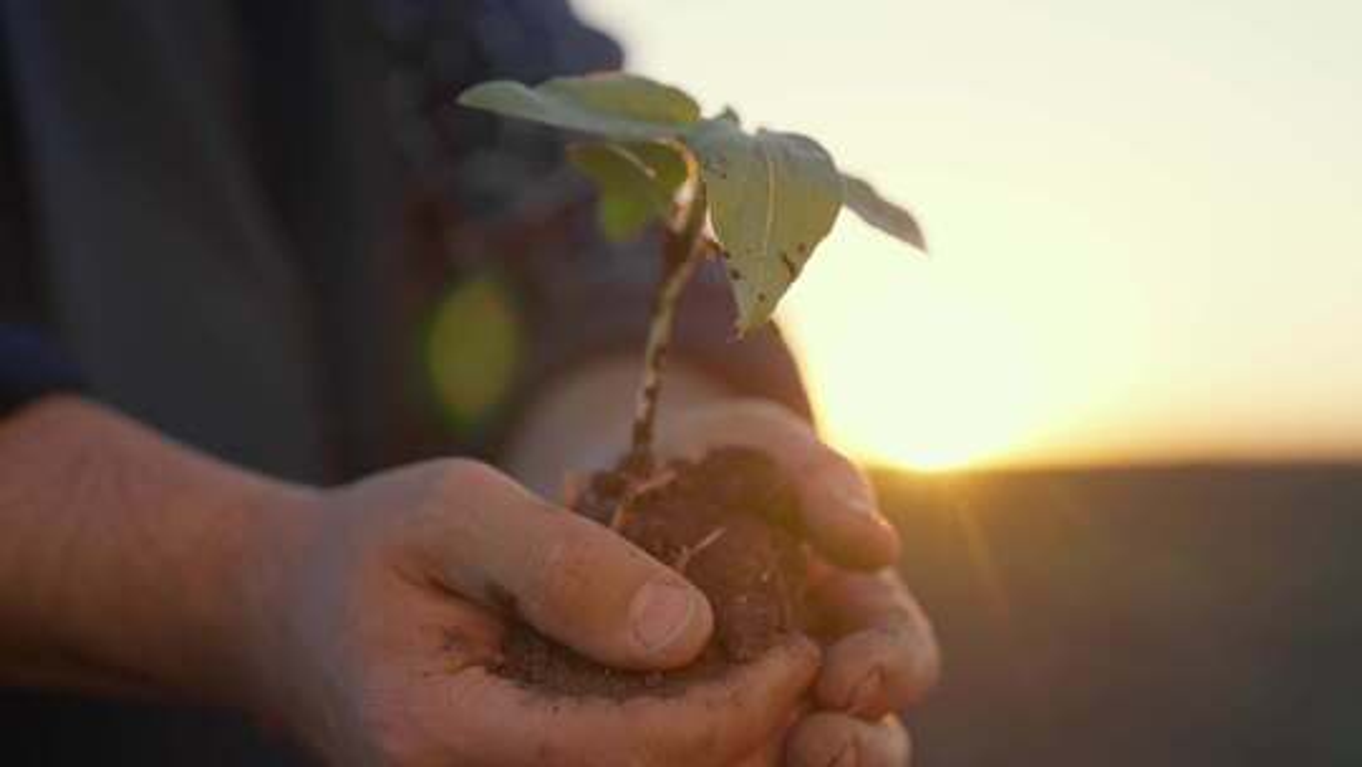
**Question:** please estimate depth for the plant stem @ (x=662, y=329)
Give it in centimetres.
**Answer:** 56

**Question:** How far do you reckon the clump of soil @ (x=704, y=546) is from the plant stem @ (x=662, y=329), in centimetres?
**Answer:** 5

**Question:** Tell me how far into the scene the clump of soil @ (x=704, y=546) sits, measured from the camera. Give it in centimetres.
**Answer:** 55

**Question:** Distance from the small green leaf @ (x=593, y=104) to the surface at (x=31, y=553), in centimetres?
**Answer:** 21

